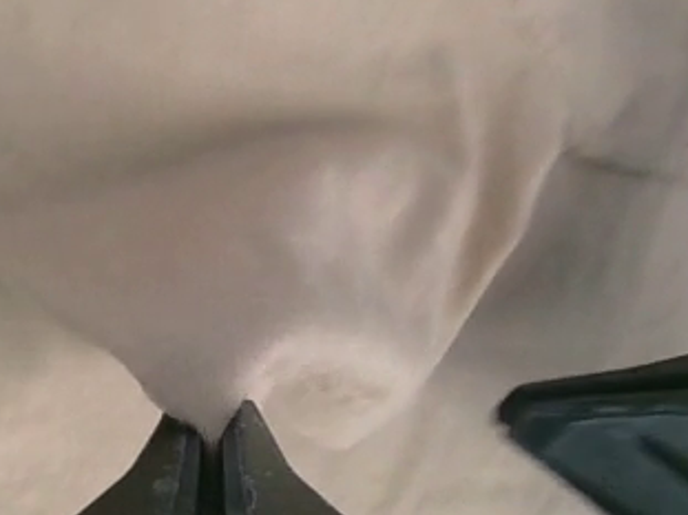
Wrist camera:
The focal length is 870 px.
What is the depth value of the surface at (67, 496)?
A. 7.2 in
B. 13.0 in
A.

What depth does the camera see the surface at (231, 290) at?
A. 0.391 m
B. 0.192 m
B.

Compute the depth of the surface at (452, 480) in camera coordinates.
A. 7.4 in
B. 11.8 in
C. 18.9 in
B.

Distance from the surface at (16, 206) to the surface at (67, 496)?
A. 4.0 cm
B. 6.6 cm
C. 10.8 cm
B.

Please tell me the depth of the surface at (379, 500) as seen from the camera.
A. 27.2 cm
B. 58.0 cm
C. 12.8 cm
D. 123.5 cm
A.

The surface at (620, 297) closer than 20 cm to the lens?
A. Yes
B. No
B.

